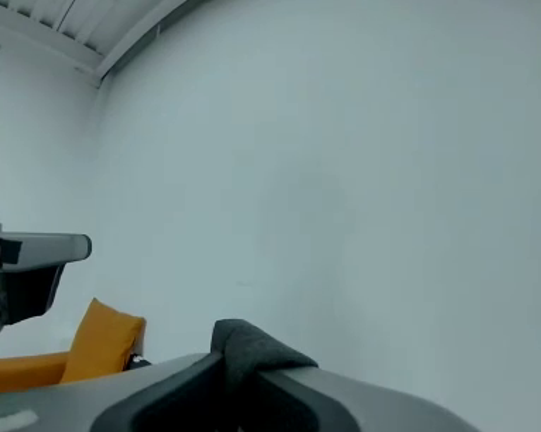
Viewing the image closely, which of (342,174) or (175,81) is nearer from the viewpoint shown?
(342,174)

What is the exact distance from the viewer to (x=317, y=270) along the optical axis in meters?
0.45

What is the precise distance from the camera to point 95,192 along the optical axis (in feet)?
3.45

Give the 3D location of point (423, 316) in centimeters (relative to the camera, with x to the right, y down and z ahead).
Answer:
(29.4, 17.4, 34.0)

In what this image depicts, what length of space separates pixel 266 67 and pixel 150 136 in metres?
0.59

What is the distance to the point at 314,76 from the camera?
1.889ft

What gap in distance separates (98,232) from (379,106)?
51.36 inches

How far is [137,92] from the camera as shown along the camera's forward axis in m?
1.10

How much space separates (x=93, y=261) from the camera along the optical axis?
89.4cm

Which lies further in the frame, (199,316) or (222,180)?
(222,180)

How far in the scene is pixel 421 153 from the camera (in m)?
0.41

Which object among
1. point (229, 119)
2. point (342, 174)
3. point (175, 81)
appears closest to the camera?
point (342, 174)

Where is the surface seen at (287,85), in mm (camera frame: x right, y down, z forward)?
(59, -387, 609)

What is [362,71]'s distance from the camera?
20.31 inches

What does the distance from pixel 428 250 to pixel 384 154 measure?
0.21m

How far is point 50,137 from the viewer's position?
3.557 ft

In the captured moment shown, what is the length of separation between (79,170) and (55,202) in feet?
1.06

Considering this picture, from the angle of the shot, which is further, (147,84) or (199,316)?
(147,84)

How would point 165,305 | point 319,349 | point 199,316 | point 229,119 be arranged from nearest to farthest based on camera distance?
1. point 319,349
2. point 199,316
3. point 165,305
4. point 229,119

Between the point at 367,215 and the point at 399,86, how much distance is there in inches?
13.06

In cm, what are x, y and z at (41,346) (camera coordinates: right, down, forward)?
(-148.6, 80.8, 74.0)

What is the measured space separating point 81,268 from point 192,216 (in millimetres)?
990

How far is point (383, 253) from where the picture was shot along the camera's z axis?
1.323ft
